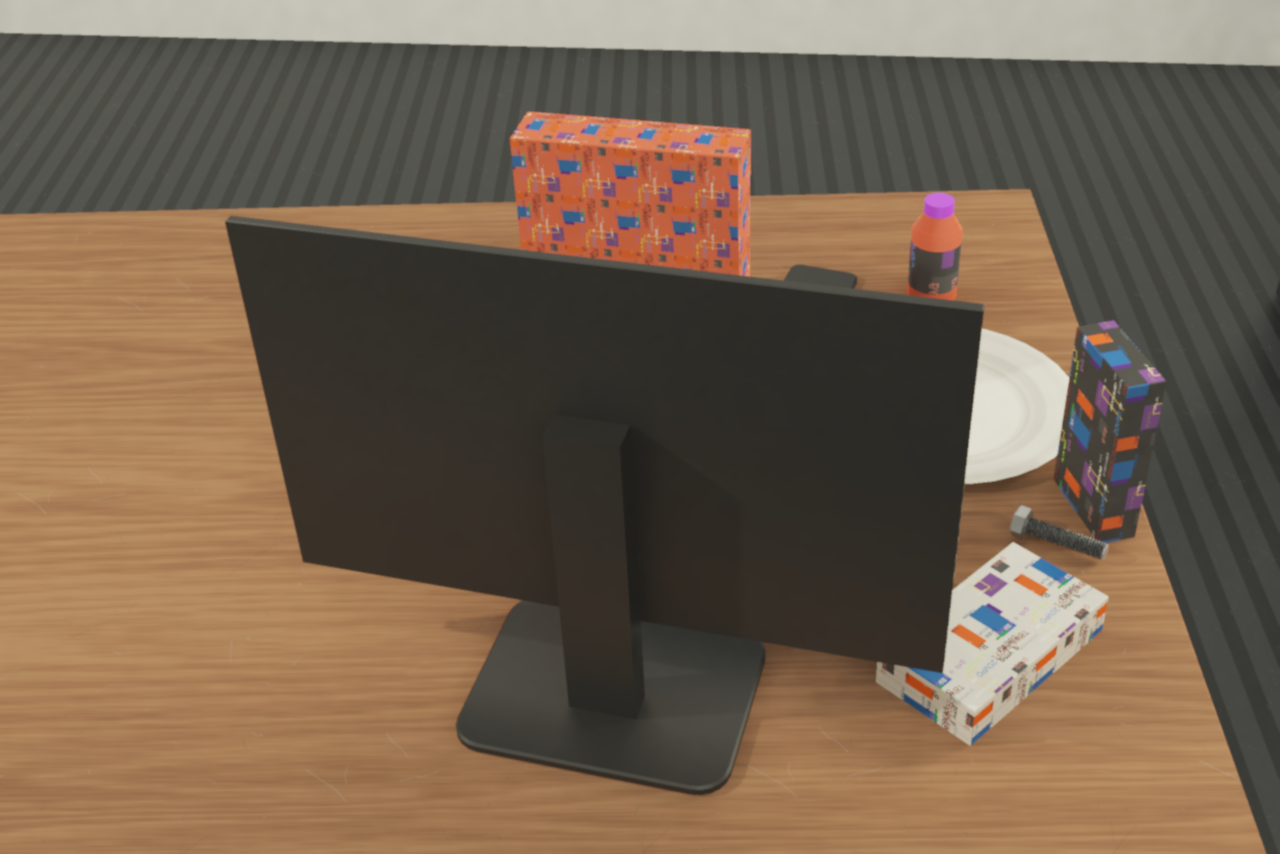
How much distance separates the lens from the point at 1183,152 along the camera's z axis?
3.348 meters

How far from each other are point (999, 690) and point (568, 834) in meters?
0.342

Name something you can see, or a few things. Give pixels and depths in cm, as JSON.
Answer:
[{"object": "box", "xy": [1108, 430], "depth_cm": 132.3}, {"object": "monitor", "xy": [618, 473], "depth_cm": 107.8}]

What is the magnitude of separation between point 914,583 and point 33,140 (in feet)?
10.017

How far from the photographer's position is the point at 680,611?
3.873 ft

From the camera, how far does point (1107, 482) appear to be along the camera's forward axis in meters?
1.341

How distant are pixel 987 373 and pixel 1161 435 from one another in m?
1.142

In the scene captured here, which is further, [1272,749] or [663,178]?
[1272,749]

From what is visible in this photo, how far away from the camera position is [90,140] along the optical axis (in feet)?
11.785

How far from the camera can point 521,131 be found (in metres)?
1.400

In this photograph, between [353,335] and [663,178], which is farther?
[663,178]

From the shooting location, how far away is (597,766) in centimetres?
119.3

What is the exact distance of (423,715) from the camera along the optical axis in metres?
1.253

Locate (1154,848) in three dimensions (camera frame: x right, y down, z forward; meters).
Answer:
(0.366, 0.300, 1.126)

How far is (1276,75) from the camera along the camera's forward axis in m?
3.617

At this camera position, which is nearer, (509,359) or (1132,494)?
(509,359)

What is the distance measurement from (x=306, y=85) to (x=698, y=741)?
2.901 meters

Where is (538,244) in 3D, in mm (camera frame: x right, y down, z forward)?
(-93, -168, 1453)
